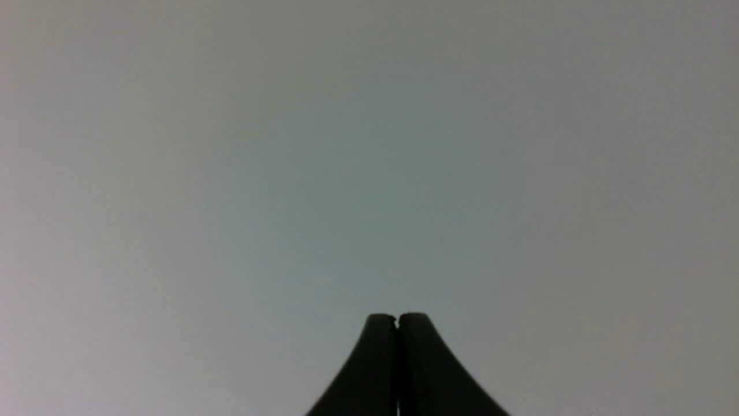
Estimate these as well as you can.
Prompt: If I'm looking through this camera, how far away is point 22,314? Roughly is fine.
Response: 41 centimetres

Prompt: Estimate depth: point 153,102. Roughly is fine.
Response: 37 centimetres

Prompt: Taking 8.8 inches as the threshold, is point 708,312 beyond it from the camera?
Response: yes

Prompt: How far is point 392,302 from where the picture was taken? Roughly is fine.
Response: 42 centimetres

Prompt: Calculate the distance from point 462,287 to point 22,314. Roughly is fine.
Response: 35 centimetres

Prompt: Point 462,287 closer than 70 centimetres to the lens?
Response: yes

